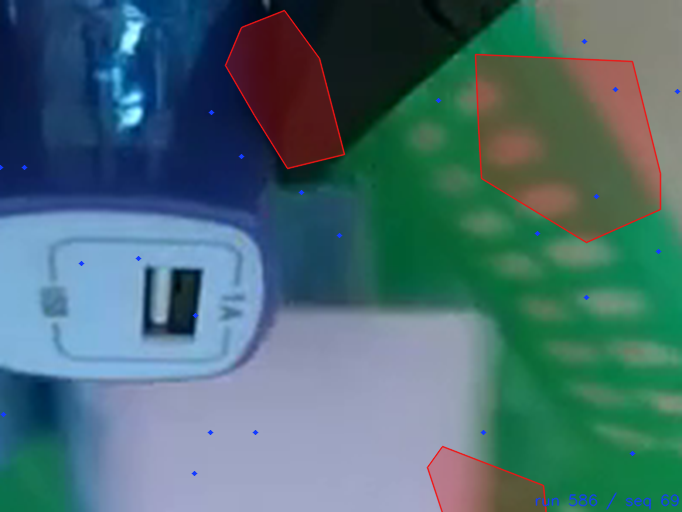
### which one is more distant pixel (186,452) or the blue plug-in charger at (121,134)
pixel (186,452)

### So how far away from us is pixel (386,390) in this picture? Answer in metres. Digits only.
0.115

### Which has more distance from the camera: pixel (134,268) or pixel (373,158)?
pixel (373,158)

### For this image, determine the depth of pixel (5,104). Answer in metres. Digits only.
0.090

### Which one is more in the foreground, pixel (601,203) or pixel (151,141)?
pixel (151,141)

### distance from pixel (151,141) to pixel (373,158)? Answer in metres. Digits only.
0.074

